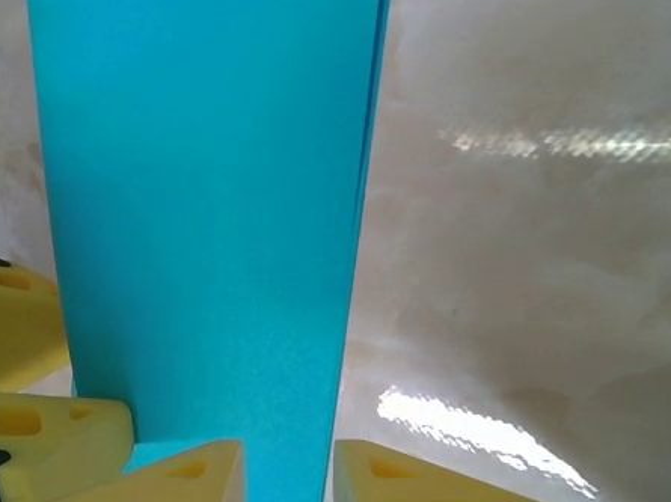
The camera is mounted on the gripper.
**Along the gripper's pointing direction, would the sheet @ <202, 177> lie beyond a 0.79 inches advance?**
yes

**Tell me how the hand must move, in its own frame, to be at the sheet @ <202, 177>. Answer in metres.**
0.017 left, 0.034 up, 0.041 forward

